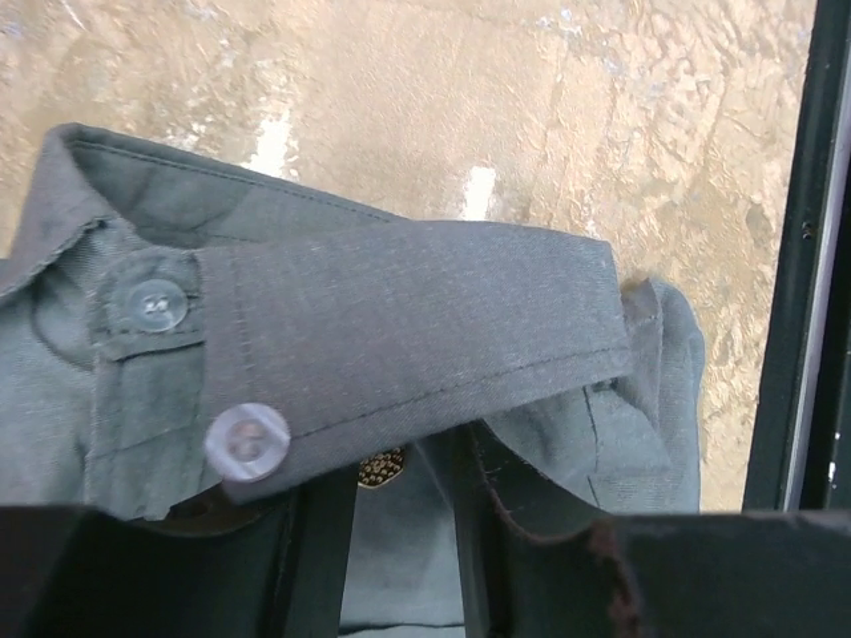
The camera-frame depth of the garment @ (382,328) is 4 inches.
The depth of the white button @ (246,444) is 3 inches.
